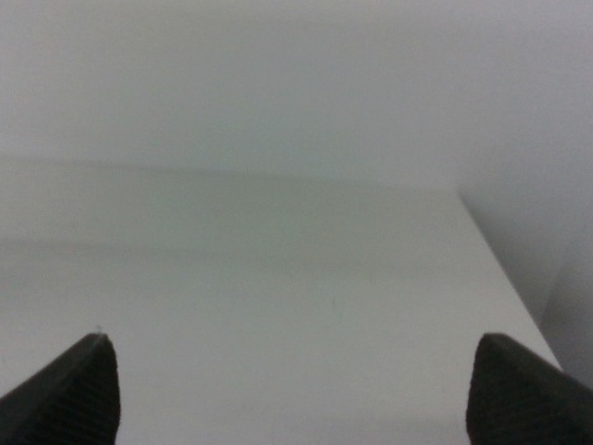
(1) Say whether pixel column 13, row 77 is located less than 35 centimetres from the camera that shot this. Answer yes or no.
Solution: no
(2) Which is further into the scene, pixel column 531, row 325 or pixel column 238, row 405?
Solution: pixel column 531, row 325
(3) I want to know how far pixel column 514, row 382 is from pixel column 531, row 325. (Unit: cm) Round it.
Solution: 37 centimetres
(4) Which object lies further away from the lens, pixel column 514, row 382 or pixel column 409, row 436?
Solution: pixel column 409, row 436
